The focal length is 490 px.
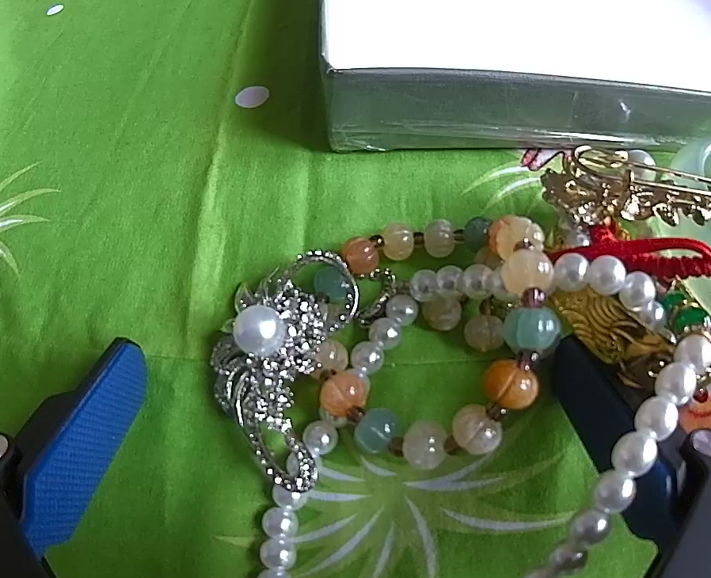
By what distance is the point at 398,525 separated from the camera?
10.1 cm

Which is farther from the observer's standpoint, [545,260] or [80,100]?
[80,100]

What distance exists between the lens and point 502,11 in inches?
7.24

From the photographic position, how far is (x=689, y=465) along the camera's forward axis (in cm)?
6.6

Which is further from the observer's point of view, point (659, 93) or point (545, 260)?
point (659, 93)

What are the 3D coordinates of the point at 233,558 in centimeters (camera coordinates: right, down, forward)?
(-2.6, 6.2, 9.6)

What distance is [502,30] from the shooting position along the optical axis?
177mm

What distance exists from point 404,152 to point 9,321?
134 millimetres

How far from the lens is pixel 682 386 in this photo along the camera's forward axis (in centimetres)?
7.1

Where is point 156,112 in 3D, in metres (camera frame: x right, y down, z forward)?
(-0.073, -0.062, 0.158)

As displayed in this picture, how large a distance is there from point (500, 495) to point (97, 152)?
16.3 centimetres

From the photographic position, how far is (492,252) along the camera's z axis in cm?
11.2

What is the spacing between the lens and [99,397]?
0.295ft

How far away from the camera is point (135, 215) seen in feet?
0.451

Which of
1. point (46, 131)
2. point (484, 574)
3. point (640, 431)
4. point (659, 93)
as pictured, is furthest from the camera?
point (46, 131)

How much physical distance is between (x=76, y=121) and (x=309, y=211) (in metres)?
0.104

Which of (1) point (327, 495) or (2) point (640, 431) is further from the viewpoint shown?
(1) point (327, 495)

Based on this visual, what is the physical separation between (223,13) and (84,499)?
0.198 meters

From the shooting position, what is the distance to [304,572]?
9.5cm

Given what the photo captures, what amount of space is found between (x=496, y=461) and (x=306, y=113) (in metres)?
0.122

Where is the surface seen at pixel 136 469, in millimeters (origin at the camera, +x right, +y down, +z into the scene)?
(-52, 46, 104)

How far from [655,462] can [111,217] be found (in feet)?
0.501

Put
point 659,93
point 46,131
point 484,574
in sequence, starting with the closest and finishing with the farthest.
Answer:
point 484,574 → point 659,93 → point 46,131
